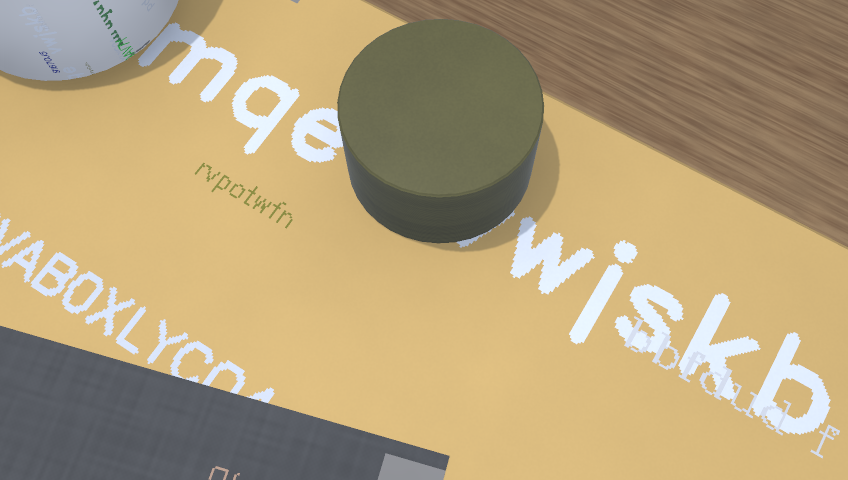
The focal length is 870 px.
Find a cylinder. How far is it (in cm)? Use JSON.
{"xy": [440, 129], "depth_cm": 23.8}
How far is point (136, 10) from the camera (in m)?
0.269
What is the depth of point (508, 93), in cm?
24.3
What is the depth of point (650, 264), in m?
0.258
